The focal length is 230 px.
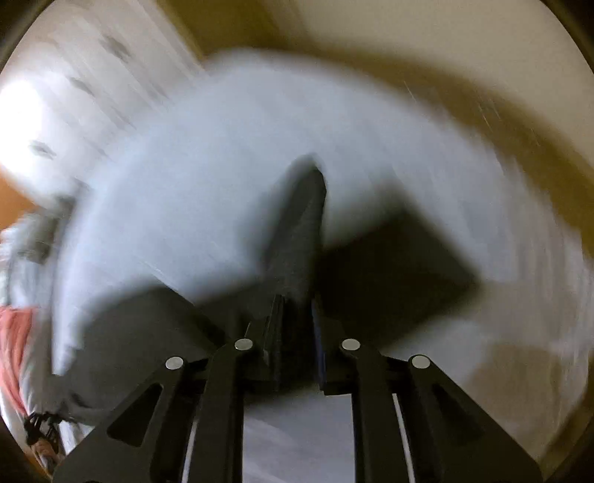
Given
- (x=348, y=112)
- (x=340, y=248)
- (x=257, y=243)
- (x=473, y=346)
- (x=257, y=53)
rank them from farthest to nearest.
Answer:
(x=257, y=53), (x=348, y=112), (x=257, y=243), (x=340, y=248), (x=473, y=346)

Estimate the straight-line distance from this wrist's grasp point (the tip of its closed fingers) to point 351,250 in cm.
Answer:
5.4

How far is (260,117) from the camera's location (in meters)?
0.28

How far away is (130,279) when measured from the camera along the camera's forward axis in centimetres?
24.3

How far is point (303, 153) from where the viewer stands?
21.3 centimetres

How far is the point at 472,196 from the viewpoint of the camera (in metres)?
0.13

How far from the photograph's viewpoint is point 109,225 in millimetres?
353

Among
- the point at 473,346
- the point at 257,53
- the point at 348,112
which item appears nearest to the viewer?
the point at 473,346

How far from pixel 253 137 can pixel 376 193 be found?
174 millimetres

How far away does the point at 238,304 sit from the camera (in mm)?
166

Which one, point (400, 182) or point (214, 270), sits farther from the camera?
point (214, 270)

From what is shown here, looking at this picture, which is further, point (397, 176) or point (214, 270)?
point (214, 270)

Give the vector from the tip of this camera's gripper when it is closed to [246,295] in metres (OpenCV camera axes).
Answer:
(-0.039, 0.004, 0.038)

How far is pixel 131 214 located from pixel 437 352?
1.435ft

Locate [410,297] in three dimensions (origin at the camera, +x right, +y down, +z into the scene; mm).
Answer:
(72, 35, 127)

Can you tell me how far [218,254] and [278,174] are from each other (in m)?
0.09

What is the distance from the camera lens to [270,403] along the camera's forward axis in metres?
0.13

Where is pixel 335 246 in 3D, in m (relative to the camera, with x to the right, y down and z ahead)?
(0.028, 0.003, 0.160)

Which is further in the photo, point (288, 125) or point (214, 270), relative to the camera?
point (288, 125)

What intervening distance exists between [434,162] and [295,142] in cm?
13.9

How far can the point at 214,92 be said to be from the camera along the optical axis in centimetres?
41.6

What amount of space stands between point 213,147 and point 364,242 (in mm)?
249

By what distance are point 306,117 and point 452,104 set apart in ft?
0.58

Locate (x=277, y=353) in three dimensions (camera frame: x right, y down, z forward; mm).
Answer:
(-7, 41, 78)

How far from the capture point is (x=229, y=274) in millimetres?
184

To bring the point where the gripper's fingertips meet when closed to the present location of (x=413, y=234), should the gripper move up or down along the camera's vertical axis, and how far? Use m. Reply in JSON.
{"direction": "up", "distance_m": 0.042}

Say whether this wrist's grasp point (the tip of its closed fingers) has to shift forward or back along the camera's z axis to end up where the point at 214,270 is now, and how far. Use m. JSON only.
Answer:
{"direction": "forward", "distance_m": 0.063}
